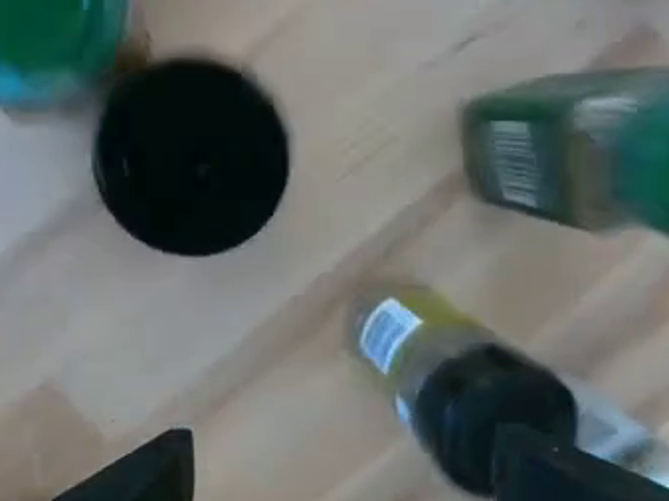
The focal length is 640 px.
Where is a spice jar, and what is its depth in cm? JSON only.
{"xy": [610, 149], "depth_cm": 17.5}
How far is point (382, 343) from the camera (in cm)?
23.8
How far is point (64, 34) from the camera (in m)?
0.132
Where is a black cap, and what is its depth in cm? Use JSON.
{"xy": [191, 155], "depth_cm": 14.1}
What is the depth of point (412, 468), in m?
0.312
